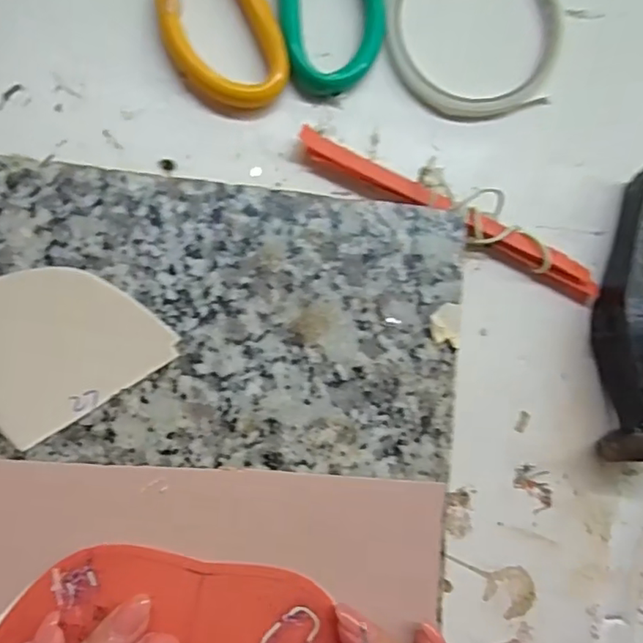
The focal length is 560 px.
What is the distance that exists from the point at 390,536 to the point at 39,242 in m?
0.189

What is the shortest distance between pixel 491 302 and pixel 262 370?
0.123m

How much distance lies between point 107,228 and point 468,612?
0.789 feet

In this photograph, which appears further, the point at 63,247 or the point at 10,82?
the point at 10,82

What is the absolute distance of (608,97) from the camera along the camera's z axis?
1.049 ft

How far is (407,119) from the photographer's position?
0.964 feet

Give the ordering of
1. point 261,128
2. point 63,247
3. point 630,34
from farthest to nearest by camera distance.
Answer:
point 630,34, point 261,128, point 63,247

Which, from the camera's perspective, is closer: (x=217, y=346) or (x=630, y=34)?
(x=217, y=346)

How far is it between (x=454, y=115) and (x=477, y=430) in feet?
0.508

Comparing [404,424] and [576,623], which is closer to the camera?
[404,424]

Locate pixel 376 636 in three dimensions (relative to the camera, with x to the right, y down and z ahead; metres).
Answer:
(0.022, 0.126, 0.216)

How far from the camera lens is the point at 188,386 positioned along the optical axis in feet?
0.741

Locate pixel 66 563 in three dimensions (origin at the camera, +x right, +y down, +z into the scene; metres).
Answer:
(-0.099, 0.094, 0.200)

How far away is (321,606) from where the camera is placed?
0.222 meters

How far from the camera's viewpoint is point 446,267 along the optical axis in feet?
0.857

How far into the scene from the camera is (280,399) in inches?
9.25

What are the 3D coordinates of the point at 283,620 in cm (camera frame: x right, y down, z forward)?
(-1.6, 12.3, 21.9)

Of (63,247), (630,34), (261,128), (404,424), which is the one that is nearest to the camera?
(63,247)

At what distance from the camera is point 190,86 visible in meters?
0.267

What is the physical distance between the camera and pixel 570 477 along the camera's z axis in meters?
0.289

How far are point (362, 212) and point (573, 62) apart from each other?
146 millimetres

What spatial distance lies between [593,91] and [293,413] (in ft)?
0.743

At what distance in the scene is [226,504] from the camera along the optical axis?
0.225 m
